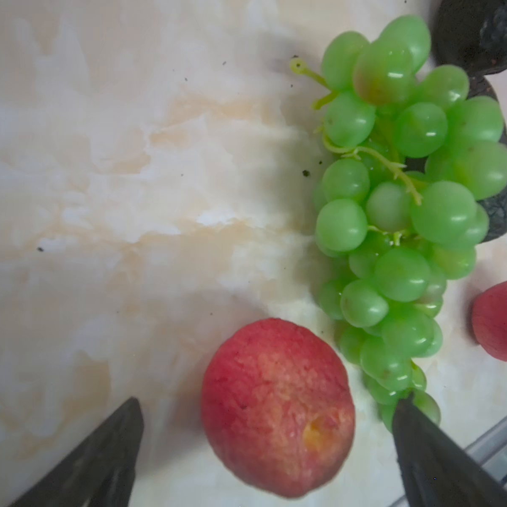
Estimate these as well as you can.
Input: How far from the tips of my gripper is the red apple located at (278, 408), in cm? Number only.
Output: 1.1
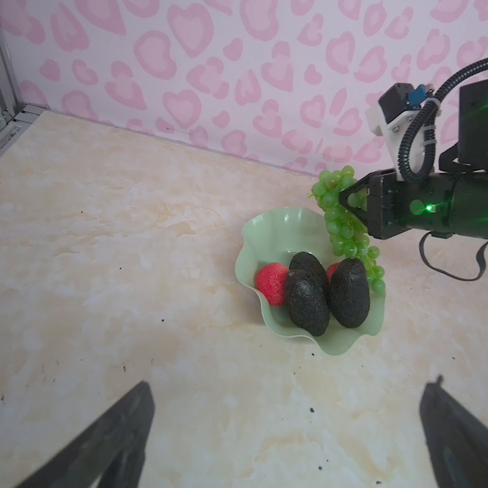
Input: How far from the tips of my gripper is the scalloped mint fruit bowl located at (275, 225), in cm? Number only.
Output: 35.2
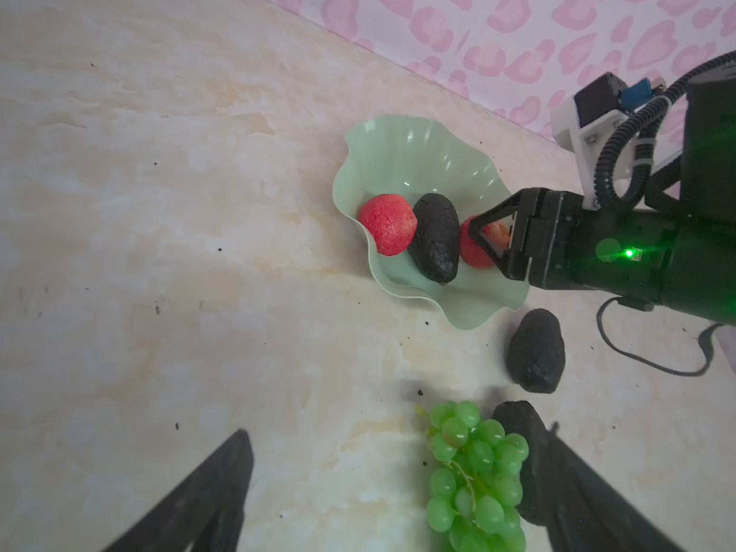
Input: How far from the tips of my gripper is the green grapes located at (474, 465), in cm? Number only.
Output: 16.9
